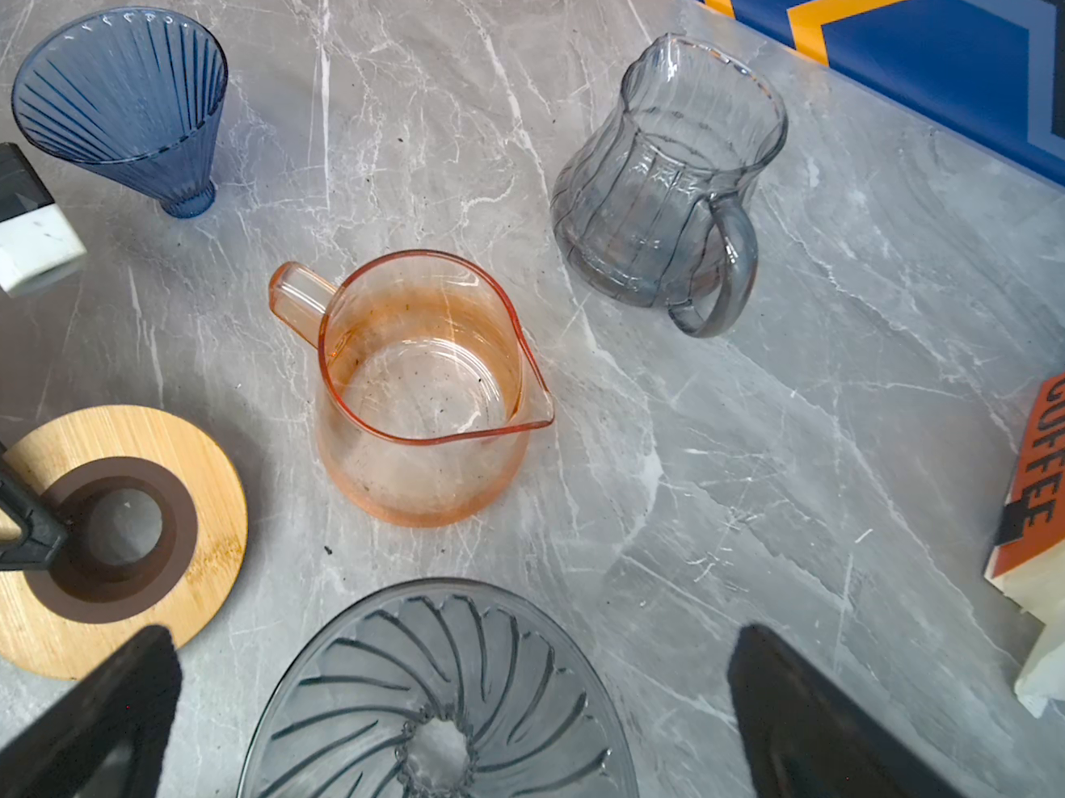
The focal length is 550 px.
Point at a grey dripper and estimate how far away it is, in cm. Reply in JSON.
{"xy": [435, 711], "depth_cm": 21.3}
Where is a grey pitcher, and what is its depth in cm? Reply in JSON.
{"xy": [654, 193], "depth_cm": 25.4}
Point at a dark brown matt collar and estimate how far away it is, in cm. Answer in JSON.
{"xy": [178, 536], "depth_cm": 22.9}
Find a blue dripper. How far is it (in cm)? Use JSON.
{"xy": [124, 92], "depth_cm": 28.1}
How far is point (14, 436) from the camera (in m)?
0.264
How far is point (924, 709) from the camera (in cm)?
23.8
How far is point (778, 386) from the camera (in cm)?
29.8
